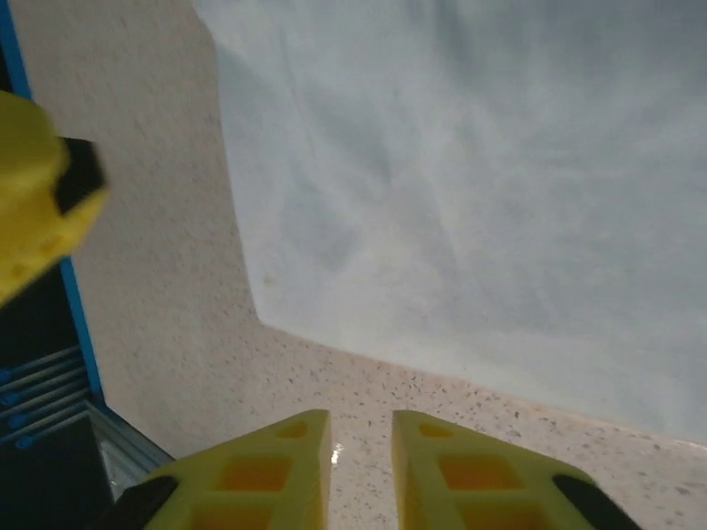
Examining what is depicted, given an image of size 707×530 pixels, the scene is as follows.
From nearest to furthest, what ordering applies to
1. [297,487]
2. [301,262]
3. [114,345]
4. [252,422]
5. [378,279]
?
[297,487], [378,279], [301,262], [252,422], [114,345]

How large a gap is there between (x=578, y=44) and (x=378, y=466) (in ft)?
0.872

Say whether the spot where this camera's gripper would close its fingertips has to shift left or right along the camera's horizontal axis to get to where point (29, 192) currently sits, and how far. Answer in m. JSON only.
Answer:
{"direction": "left", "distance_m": 0.088}

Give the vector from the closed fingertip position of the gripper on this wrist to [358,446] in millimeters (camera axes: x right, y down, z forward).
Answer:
(1, 89, 209)

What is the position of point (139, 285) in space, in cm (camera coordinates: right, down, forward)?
(-21.9, 1.6, 43.8)

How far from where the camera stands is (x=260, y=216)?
0.297 metres

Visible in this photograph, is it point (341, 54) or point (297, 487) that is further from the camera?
point (341, 54)

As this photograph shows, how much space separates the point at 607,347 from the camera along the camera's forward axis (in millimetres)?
185

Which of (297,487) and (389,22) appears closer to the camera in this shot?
(297,487)

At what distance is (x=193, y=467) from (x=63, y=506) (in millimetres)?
800

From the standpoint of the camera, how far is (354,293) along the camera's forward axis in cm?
26.3

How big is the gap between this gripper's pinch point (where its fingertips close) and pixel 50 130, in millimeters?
96

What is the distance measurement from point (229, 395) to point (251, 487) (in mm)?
342

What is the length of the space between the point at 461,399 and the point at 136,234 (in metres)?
0.336

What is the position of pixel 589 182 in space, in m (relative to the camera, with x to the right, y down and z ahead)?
(0.093, -0.034, 0.170)

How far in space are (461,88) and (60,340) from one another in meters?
0.660

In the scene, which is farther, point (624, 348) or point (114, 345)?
point (114, 345)

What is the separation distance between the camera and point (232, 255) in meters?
0.328

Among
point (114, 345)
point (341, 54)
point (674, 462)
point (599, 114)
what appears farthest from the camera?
point (114, 345)

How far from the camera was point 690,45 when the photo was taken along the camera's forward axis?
0.463 feet

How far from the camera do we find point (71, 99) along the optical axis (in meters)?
0.417

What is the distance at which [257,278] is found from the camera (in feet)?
1.038

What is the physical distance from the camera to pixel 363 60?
0.708ft

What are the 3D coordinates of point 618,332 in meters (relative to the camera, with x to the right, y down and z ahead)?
(0.111, 0.027, 0.180)

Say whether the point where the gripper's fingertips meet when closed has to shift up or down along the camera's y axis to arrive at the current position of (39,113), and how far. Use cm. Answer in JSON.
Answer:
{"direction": "up", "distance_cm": 6.9}

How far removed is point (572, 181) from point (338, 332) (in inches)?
6.49

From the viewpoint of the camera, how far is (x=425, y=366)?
0.246 metres
